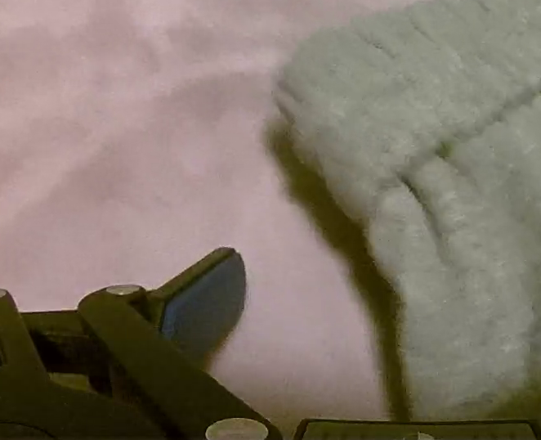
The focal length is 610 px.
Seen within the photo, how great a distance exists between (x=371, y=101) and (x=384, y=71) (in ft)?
0.045

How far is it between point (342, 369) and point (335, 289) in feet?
0.088

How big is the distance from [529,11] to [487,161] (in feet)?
0.234

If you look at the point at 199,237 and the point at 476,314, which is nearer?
the point at 476,314

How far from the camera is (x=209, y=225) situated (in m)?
0.193

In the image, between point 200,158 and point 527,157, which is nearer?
point 527,157

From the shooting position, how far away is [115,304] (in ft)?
0.332

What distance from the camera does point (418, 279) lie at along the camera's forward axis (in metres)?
0.142

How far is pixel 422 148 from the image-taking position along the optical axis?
0.491ft

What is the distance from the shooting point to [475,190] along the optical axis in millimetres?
150

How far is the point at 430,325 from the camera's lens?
0.139m

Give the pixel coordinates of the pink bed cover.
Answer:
(5, 18)

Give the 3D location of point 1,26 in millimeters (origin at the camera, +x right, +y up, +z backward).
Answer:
(-101, 63, -201)

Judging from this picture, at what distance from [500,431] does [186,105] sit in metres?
0.167

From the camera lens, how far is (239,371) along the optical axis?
17.4 centimetres

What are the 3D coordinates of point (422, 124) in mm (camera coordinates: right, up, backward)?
(39, 24, -153)

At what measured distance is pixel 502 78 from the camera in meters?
0.165

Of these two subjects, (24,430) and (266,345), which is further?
(266,345)
